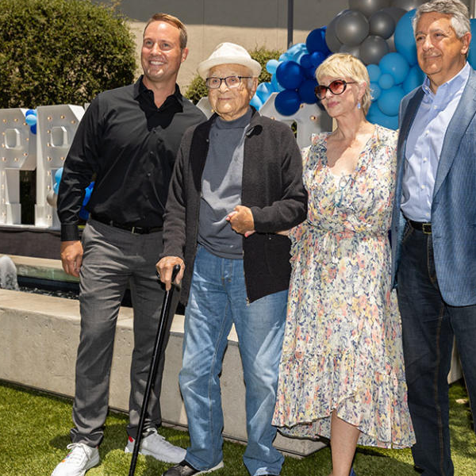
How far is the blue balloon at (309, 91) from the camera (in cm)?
831.2
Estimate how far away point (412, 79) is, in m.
6.855
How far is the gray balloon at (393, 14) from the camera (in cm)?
744.5
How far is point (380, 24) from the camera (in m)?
7.363
